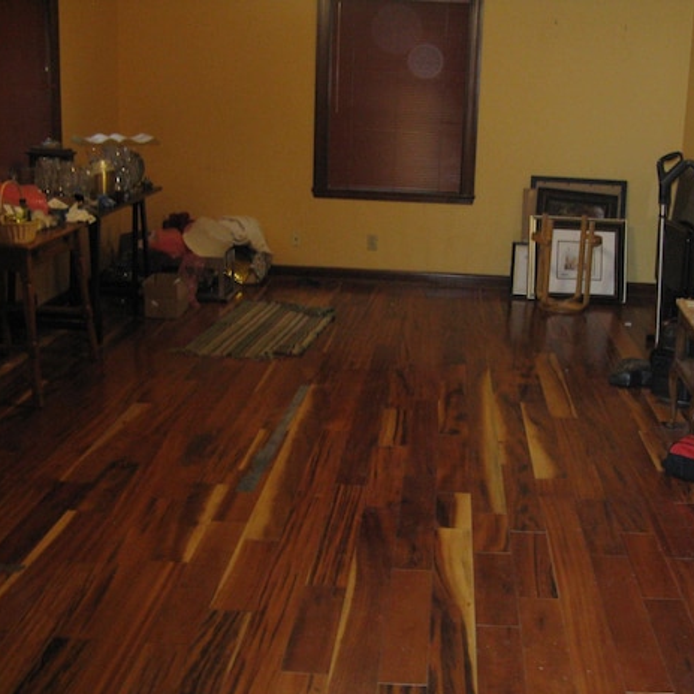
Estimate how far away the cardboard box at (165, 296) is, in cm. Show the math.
Opposite edges: (142, 295), (188, 295)
True span ≈ 27.8 cm
Apparent span = 188 − 142 = 46 px
Focal length ≈ 1020 px
Depth = focal length × true span / apparent span = 1020 × 27.8 / 46 = 616.4 cm
